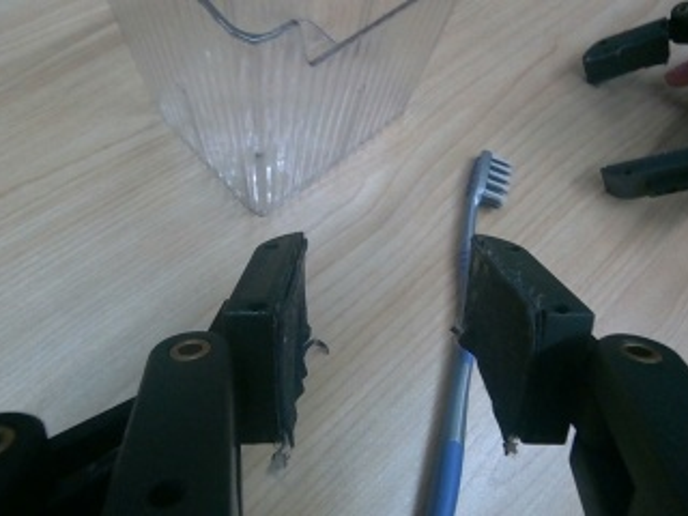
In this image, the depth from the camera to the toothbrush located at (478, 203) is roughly 217mm.
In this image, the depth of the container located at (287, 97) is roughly 139mm.
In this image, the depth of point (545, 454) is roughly 188mm.
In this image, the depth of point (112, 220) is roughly 198mm.
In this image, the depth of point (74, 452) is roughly 64mm.
